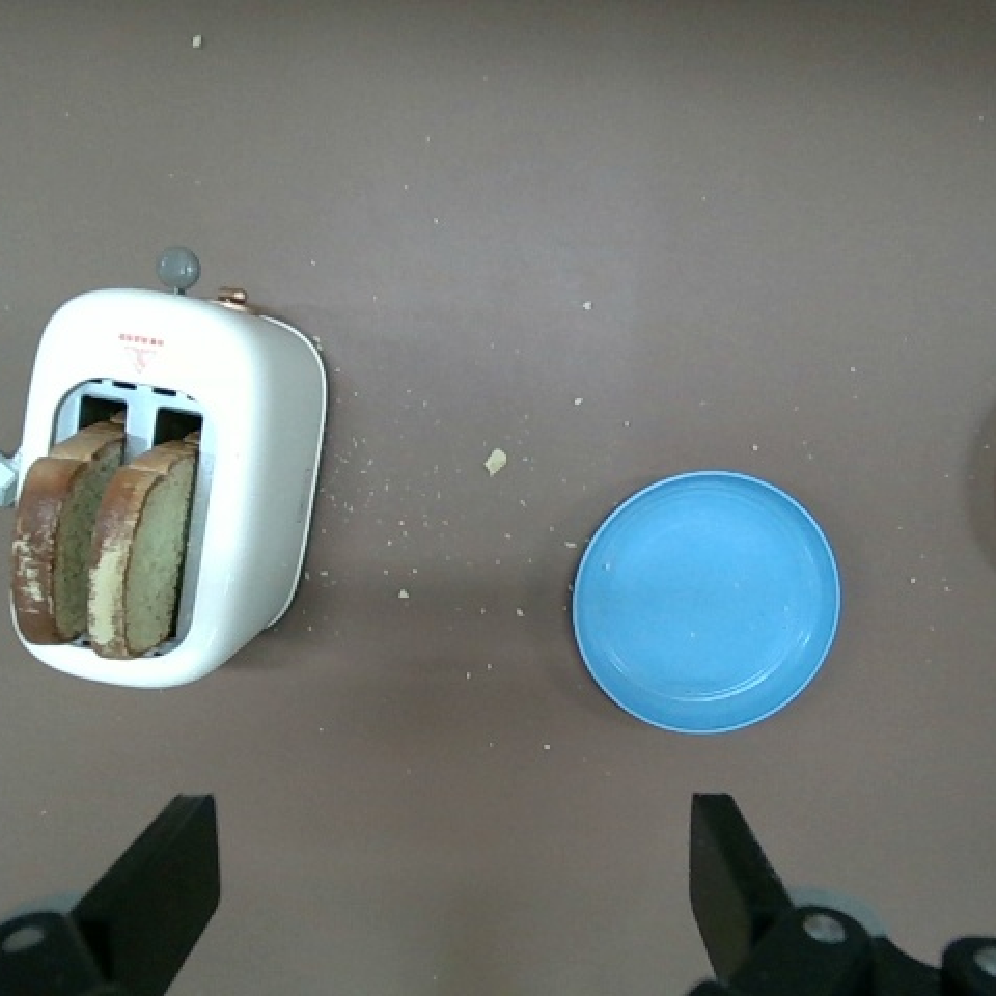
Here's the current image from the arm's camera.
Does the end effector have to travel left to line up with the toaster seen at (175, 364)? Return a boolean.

true

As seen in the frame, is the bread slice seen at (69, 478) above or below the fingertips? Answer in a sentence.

The bread slice seen at (69, 478) appears above the fingertips in the frame.

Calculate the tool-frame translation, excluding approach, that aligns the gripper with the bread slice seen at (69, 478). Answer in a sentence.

Before approaching the bread slice seen at (69, 478), the arm must first move 20.2cm to the left and 5.6cm up.

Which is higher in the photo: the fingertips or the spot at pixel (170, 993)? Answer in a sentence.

In the photo, the fingertips appear higher than the spot at pixel (170, 993).

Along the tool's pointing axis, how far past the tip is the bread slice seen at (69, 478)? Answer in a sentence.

Projected onto the approach axis, the distance from the fingertips to the bread slice seen at (69, 478) comes to 22.8cm.

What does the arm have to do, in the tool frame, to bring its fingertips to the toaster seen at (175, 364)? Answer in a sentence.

Using the gripper's own axes, the move from the fingertips to the toaster seen at (175, 364) is 16.7cm to the left, 11.5cm up and 27.4cm forward.

